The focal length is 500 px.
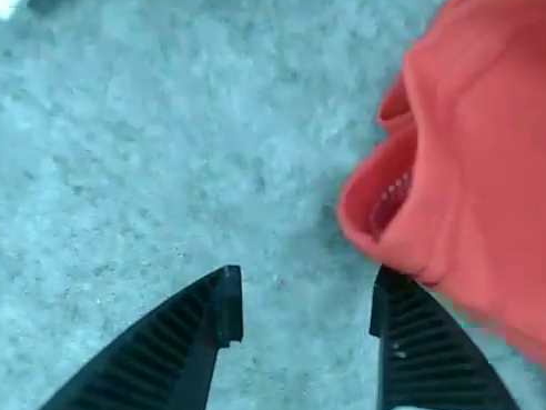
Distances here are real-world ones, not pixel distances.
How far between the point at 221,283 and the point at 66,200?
5.6 cm

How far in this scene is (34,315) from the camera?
163mm

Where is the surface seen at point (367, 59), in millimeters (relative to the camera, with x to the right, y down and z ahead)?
(24, -36, 126)

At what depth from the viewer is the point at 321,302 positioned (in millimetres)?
162

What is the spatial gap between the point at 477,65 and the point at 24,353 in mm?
164

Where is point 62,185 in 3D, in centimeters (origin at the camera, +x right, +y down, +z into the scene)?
(-5.9, -0.6, 14.1)

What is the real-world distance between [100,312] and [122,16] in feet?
0.30

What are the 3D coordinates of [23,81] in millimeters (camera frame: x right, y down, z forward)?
(-63, -31, 127)

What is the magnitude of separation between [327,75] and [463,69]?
3.2 cm

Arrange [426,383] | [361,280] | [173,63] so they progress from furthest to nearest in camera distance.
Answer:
[361,280]
[173,63]
[426,383]

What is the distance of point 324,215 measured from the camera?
147mm

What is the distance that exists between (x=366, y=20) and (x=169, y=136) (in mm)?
58

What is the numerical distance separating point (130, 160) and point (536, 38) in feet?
0.35

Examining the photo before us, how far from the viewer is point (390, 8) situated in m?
0.12

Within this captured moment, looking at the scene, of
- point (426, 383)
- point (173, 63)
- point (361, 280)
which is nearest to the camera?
point (426, 383)

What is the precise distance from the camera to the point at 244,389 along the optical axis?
0.588ft

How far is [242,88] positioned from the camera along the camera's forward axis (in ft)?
0.42

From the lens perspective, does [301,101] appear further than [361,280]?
No

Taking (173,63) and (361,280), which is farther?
(361,280)

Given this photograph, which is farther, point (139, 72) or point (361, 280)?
point (361, 280)

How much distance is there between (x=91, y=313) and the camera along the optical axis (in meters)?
0.16

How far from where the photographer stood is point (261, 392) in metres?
0.18

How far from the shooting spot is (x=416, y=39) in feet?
0.40
